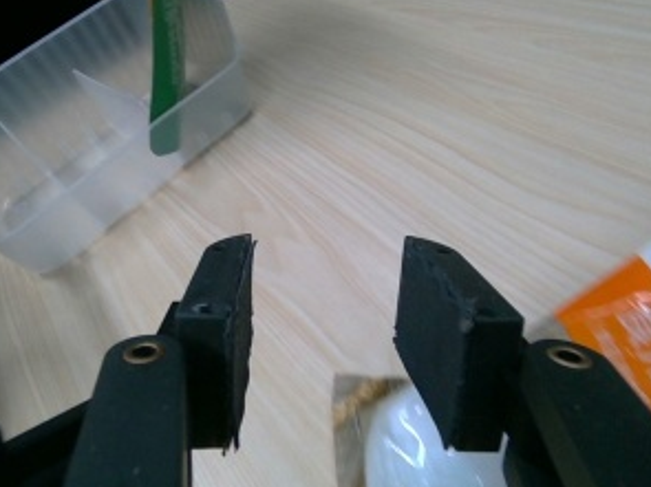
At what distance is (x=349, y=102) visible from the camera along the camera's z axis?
1.196 feet

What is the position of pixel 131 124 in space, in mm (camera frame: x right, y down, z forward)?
(-159, -98, 377)

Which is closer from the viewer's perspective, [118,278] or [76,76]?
[118,278]

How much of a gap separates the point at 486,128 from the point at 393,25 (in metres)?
0.17

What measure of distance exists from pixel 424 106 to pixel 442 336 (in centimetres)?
28.5

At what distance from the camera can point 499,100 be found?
323 mm

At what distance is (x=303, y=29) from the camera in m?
0.46

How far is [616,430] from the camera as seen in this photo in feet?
0.19

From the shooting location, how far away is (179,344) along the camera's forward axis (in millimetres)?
69

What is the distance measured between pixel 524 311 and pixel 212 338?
19.2 centimetres

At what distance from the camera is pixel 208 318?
0.228ft

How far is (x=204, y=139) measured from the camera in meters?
0.36

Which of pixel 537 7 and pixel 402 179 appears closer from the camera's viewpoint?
pixel 402 179

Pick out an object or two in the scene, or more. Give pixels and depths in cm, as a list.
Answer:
- bin [34,161]: 39.3 cm

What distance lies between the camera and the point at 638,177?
26.0 centimetres

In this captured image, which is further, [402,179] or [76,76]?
[76,76]

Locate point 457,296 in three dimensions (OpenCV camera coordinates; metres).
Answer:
(0.021, 0.008, 0.079)

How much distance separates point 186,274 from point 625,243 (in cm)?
23.6
